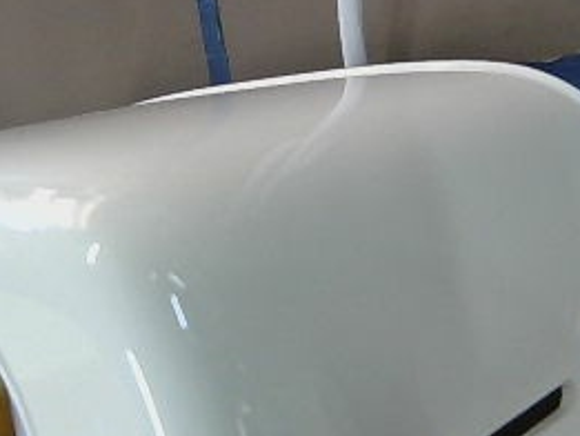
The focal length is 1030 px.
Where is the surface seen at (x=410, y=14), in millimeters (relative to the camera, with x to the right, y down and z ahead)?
(35, -60, 298)

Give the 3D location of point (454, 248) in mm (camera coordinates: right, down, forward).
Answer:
(31, 6, 191)

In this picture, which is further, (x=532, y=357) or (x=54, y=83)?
(x=54, y=83)

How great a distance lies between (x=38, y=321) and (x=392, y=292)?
5.8cm

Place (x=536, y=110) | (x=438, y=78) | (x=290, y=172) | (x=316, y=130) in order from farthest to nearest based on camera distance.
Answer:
(x=438, y=78)
(x=536, y=110)
(x=316, y=130)
(x=290, y=172)

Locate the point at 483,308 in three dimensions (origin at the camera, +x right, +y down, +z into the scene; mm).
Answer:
(36, 17, 190)

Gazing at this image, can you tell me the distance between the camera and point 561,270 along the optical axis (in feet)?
0.692

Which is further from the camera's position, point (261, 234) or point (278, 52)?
point (278, 52)

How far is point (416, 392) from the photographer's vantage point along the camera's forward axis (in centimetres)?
17.2

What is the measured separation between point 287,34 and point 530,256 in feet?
0.496

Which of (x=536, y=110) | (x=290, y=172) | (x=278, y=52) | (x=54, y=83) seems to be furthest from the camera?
(x=54, y=83)

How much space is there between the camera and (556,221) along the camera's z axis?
21.6cm

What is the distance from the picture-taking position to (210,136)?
198mm

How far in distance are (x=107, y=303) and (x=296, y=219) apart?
0.034 m

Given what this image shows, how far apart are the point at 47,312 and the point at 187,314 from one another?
2.4cm

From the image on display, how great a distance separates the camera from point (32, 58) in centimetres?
42.7

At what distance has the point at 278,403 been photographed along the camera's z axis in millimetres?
157

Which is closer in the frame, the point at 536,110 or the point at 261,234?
the point at 261,234

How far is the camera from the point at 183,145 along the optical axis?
19.3 cm

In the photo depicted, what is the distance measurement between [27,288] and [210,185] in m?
0.034

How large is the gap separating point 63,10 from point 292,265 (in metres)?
0.270

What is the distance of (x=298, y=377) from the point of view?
0.523 ft

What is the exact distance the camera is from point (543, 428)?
0.664ft
